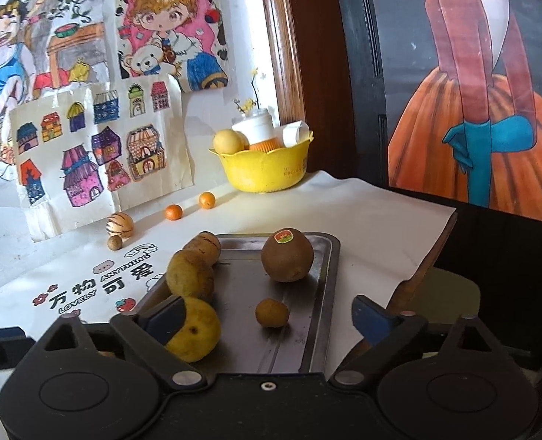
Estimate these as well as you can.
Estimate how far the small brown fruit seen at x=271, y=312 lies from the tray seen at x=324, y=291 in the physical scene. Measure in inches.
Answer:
About 2.2 inches
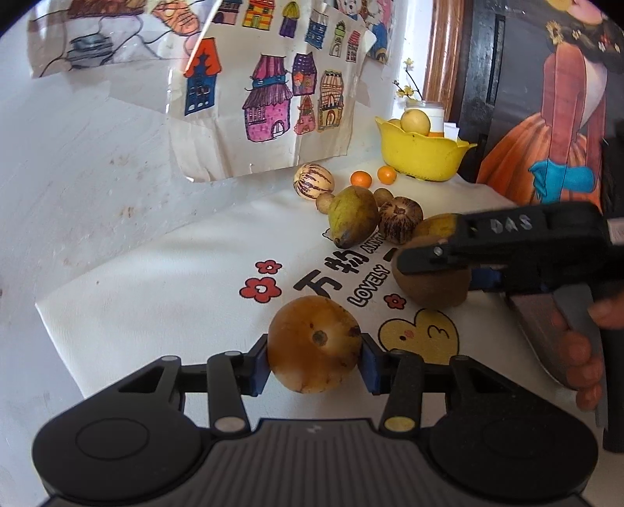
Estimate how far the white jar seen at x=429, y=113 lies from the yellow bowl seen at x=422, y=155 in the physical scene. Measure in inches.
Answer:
About 3.5 inches
